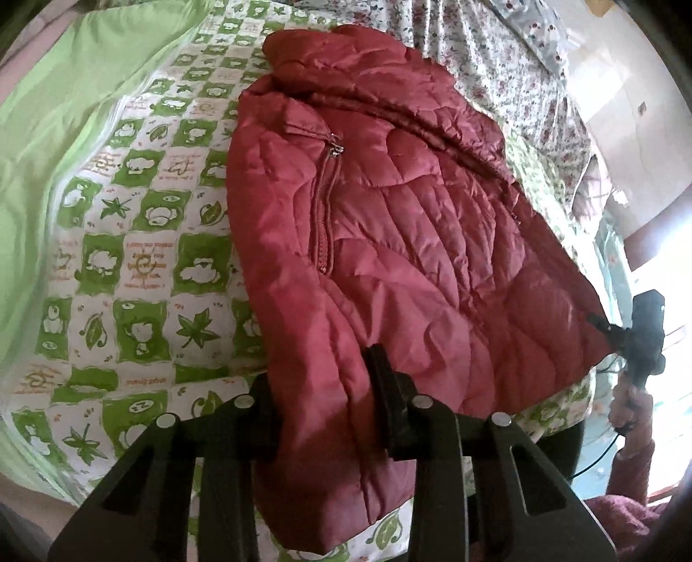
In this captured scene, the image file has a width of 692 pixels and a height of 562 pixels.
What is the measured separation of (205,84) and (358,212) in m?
0.26

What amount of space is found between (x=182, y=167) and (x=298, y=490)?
232mm

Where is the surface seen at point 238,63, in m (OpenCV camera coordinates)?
(-0.139, -0.322, 0.275)

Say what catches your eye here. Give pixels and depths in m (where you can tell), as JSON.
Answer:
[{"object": "red quilted jacket", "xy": [389, 216], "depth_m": 0.208}, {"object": "plain green sheet", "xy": [52, 130]}, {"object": "green-and-white quilt", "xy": [143, 268], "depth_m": 0.145}]

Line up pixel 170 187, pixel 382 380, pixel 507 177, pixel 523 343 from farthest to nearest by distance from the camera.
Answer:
pixel 507 177
pixel 523 343
pixel 170 187
pixel 382 380

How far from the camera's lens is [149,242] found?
0.15 m

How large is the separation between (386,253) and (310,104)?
0.610 feet

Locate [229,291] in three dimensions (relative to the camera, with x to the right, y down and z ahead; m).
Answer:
(-0.068, 0.006, 0.166)

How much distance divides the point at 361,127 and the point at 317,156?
0.08 metres

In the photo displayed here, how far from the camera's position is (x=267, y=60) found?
299 mm

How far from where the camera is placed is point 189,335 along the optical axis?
14.5 centimetres

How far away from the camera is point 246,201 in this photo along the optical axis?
127 mm

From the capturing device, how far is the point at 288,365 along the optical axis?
0.273ft

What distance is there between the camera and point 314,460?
70 mm

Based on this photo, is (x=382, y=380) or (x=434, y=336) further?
(x=434, y=336)

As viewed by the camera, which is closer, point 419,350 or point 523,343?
point 419,350

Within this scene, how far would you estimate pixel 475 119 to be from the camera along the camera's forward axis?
33.2 cm

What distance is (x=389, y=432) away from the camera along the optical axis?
0.222 ft
